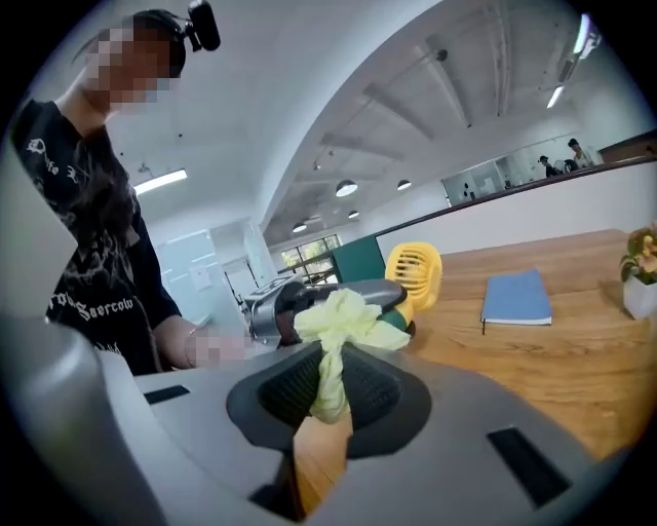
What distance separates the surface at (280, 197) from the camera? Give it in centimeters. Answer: The surface at (280, 197) sits about 257.0 cm away.
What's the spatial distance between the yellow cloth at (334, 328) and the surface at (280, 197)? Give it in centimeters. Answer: It comes to 291.7 cm.
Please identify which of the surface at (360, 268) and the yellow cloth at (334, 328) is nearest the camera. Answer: The yellow cloth at (334, 328) sits closer.
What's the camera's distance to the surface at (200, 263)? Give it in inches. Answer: Somewhere near 105.8 in.
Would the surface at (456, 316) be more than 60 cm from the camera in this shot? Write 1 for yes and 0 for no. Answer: 0
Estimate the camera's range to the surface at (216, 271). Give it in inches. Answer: Looks like 111.6 in.
